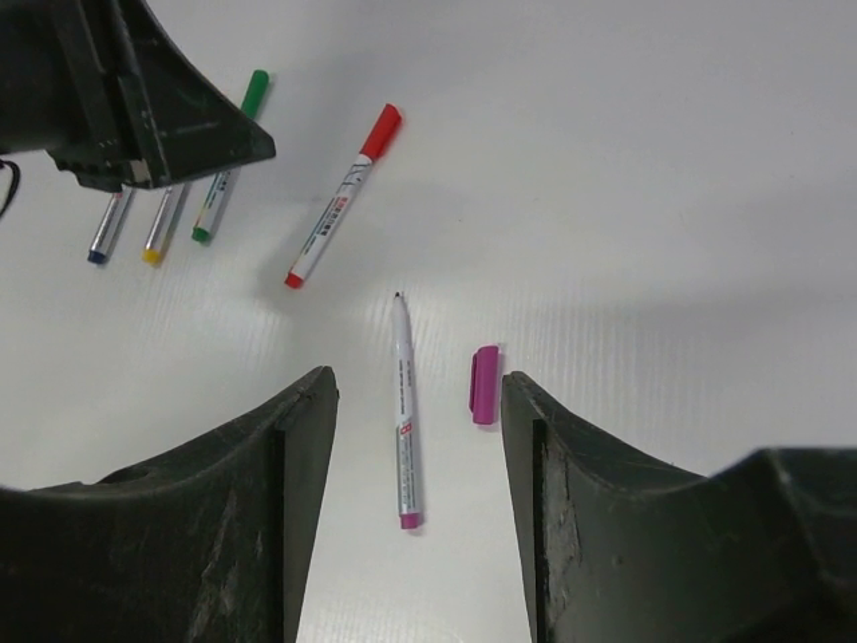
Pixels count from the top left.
Does the magenta cap @ (486, 361) appear to the left or to the right of the yellow-capped pen @ (158, 235) in the frame?
[1] right
[2] left
Answer: [1]
jaws left of the green-capped pen @ (204, 228)?
[1] Yes
[2] No
Answer: [2]
Judging by the image, which way, down or up, should the magenta cap @ (486, 361) go to reach the green-capped pen @ (204, 228)?
[1] down
[2] up
Answer: [2]
Relative to the photo, should the magenta cap @ (486, 361) be pushed down or up so it arrives at the yellow-capped pen @ (158, 235)?
[1] down
[2] up
Answer: [2]
